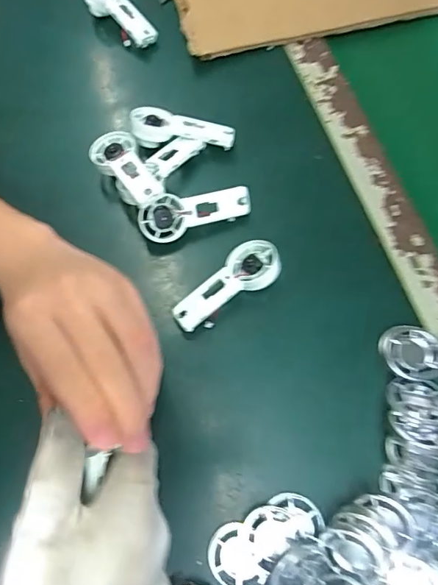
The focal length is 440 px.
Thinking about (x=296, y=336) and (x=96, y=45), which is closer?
(x=296, y=336)

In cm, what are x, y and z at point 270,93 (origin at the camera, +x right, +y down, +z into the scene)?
(4.6, -19.4, 43.1)

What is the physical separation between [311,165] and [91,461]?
0.315 meters

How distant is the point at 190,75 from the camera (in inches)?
17.70

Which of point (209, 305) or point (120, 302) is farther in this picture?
point (209, 305)

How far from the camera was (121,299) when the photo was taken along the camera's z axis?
9.61 inches

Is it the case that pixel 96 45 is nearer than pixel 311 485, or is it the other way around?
pixel 311 485

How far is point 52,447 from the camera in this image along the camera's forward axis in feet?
0.659

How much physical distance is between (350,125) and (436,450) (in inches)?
11.51

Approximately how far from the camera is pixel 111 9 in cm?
44.3

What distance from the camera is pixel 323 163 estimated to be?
1.358ft

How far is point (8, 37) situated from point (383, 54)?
41.2 centimetres

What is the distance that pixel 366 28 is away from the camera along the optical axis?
0.484 m

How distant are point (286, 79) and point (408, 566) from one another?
421mm

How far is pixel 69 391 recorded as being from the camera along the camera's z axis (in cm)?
20.3

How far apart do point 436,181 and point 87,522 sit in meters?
0.437

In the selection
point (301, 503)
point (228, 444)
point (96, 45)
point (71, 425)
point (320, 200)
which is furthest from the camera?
point (96, 45)

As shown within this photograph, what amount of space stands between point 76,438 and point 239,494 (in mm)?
169

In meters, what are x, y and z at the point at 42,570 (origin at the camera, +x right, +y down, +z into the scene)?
(-0.079, 0.122, 0.184)

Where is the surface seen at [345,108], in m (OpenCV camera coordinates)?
(0.118, -0.179, 0.437)

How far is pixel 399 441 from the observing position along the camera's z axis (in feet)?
1.043

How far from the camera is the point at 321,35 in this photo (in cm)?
46.8

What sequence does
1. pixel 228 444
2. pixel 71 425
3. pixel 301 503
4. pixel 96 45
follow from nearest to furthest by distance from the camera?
1. pixel 71 425
2. pixel 301 503
3. pixel 228 444
4. pixel 96 45
